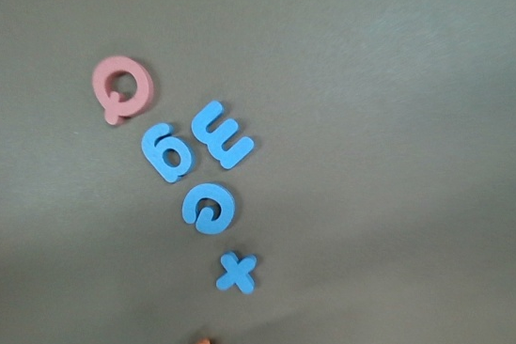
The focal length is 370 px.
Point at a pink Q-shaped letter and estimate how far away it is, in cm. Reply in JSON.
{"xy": [118, 109], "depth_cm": 21.1}
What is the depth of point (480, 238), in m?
0.240
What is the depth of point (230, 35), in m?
0.211
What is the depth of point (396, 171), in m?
0.230
